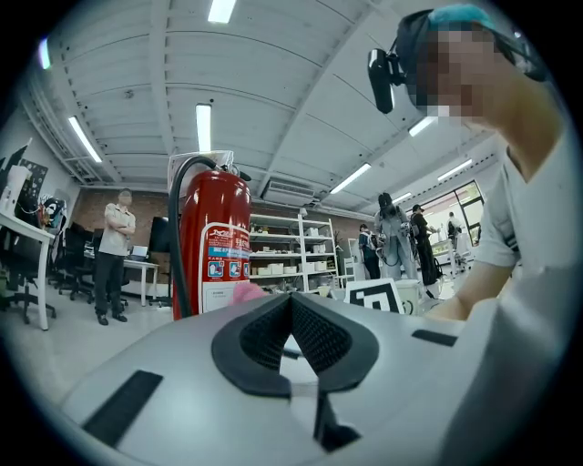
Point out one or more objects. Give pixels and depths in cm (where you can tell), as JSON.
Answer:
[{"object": "cloth", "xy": [243, 294]}, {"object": "distance", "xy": [113, 255]}, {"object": "extinguisher", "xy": [210, 255], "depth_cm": 16.8}]

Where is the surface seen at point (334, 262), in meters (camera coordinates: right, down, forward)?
(1.283, 0.946, 3.905)

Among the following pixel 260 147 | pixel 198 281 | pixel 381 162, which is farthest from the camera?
pixel 381 162

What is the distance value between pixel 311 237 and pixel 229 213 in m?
3.357

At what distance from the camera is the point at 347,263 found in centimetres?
397.8

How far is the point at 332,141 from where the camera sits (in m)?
2.382

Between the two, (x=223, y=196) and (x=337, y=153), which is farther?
(x=337, y=153)

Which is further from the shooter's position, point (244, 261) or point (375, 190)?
point (375, 190)

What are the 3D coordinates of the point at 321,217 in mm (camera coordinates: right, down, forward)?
(1031, -447, 4692)

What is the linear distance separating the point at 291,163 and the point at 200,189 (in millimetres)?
3118

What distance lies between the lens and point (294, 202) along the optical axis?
13.427ft

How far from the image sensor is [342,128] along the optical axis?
209.5cm

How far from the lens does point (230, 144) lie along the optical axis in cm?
226.2

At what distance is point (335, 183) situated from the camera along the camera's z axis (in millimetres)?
3767

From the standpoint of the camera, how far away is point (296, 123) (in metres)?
1.851

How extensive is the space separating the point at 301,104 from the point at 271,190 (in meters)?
2.125

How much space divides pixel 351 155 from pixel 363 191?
1.883m

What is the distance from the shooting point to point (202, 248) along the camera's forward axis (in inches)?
6.52
